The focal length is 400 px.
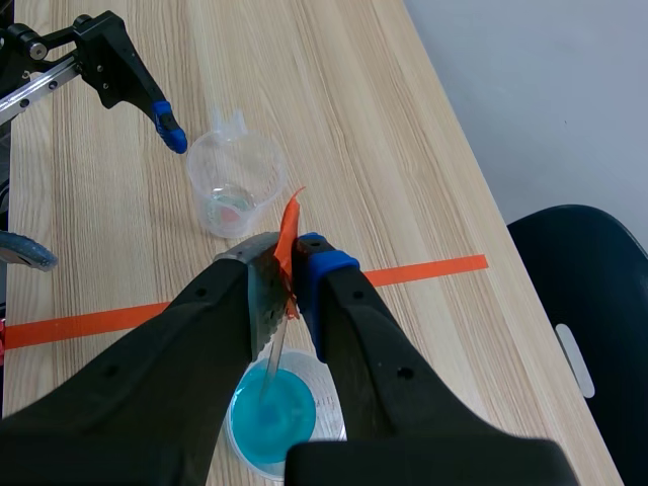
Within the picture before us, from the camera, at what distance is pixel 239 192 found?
0.461 meters

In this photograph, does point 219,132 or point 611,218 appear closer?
point 219,132

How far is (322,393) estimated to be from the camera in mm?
398

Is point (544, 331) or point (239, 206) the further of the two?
point (544, 331)

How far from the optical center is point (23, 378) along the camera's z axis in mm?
327

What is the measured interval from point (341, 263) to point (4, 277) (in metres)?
0.393

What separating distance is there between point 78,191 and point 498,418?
52.1cm

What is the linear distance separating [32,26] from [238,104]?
0.253 m

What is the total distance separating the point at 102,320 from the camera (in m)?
0.363

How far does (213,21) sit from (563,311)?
66.7 cm

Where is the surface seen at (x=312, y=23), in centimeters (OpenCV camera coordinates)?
(-2.8, -34.9, 63.2)

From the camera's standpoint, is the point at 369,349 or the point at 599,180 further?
the point at 599,180

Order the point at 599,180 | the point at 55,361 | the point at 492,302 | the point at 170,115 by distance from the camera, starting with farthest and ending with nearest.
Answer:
the point at 599,180, the point at 492,302, the point at 55,361, the point at 170,115

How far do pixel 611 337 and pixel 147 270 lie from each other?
59.6 centimetres

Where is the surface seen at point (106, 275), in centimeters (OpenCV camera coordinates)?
(-21.6, 3.4, 38.1)

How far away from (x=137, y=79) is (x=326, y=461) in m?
0.261

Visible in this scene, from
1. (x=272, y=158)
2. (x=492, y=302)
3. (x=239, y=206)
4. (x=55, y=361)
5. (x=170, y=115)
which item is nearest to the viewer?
(x=170, y=115)

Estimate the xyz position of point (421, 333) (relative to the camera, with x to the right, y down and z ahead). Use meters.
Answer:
(0.107, 0.108, 0.462)

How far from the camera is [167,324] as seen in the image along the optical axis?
0.075 meters

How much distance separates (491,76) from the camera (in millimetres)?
892

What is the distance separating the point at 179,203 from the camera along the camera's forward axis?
17.15 inches

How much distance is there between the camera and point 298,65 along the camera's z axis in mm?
582

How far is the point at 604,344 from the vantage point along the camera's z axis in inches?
21.36
